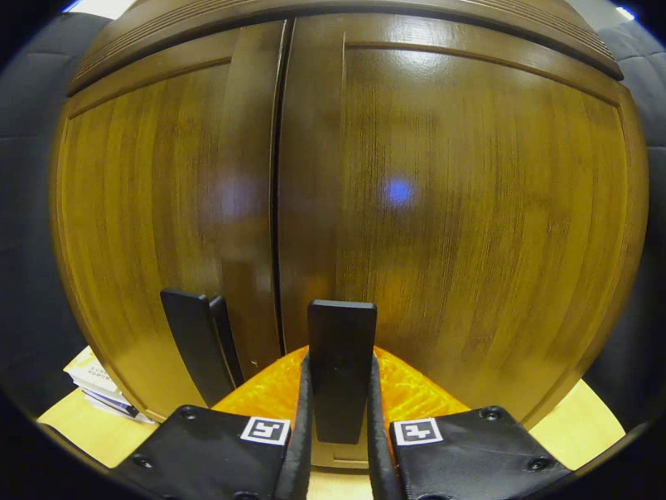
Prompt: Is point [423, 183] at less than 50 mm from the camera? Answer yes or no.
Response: no

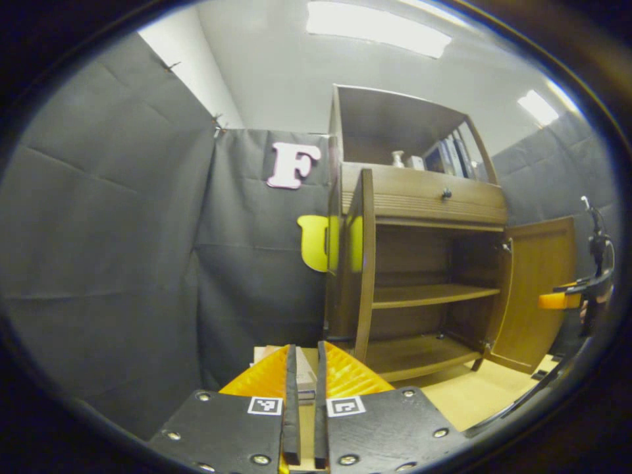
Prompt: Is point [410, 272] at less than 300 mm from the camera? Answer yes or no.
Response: no

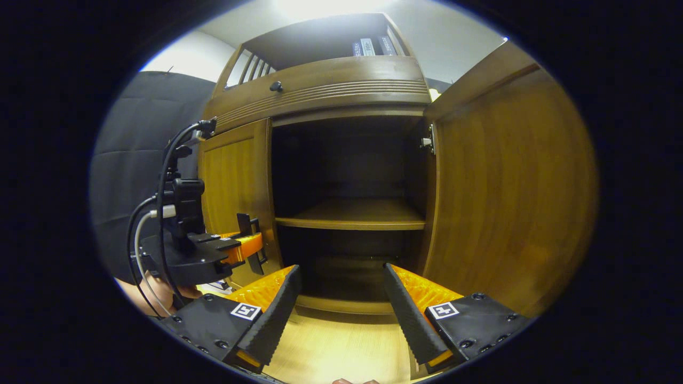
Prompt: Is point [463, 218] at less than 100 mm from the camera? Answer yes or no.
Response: no

